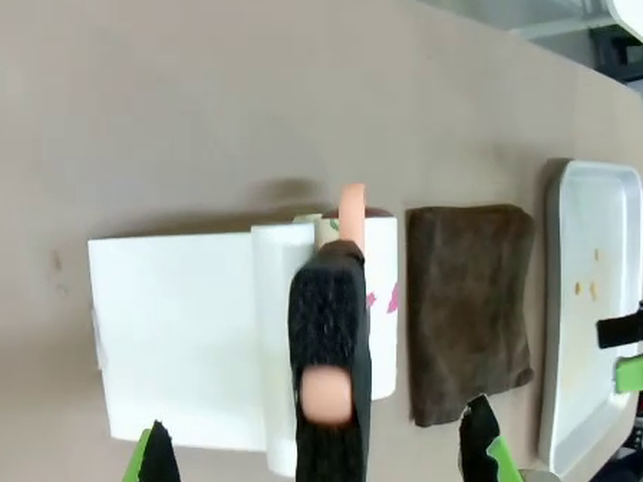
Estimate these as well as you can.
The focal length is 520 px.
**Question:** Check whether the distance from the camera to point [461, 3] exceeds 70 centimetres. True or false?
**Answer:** true

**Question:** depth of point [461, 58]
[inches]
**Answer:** Depth: 16.2 inches.

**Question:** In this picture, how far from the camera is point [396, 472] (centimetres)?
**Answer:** It's roughly 37.9 centimetres from the lens.

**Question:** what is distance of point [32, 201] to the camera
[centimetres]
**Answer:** It's 21.5 centimetres away.

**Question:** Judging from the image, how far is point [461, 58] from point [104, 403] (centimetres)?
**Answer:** Looks like 37.2 centimetres.

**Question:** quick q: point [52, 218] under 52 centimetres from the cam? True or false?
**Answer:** true

